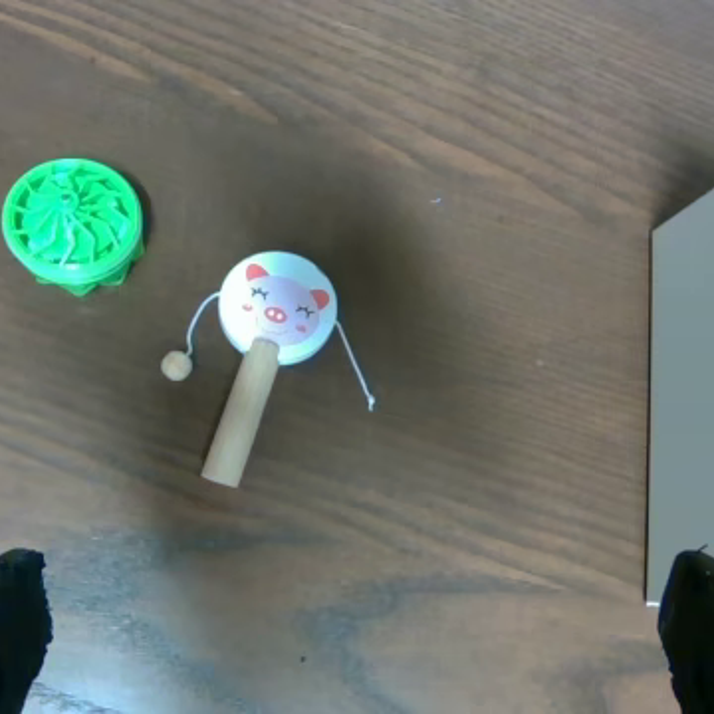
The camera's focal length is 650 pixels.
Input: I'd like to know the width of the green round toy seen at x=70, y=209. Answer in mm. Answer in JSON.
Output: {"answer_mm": 51}
